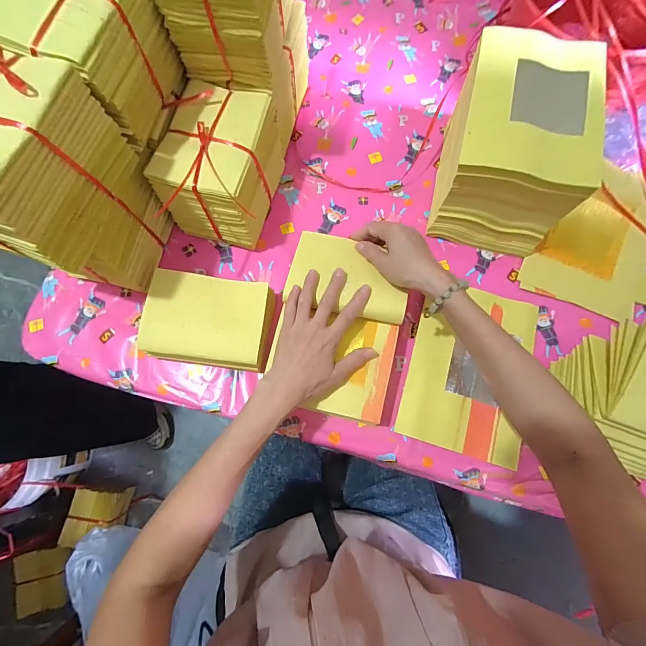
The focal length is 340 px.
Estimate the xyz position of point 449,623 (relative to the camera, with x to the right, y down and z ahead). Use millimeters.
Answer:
(90, 214, 240)

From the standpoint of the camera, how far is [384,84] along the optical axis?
1.996 feet

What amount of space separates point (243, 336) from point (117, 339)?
206 millimetres

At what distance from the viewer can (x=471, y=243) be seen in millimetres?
519

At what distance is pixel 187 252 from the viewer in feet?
1.725

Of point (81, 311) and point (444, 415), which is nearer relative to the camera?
point (444, 415)

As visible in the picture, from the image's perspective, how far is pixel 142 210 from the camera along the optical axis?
18.12 inches

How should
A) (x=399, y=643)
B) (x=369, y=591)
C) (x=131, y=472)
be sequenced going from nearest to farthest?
(x=399, y=643) < (x=369, y=591) < (x=131, y=472)

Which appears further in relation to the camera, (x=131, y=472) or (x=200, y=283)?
(x=131, y=472)

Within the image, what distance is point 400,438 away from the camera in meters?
0.458

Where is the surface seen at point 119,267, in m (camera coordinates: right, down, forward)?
(-0.266, -0.073, 0.442)

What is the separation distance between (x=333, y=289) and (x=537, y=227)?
0.988 feet

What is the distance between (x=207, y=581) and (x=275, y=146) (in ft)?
2.678

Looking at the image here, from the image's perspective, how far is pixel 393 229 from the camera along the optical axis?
0.405 metres

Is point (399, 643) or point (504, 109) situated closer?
point (399, 643)

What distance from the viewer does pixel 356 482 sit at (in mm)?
618

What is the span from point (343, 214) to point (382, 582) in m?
0.480

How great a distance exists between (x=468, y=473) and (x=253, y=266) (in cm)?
42.1

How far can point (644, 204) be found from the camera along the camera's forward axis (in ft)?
1.698

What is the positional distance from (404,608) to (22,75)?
561 mm

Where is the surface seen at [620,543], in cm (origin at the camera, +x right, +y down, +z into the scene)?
(22.4, 16.6, 25.4)

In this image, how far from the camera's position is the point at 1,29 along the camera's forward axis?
31.9cm

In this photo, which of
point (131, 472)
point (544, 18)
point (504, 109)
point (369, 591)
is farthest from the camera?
point (131, 472)
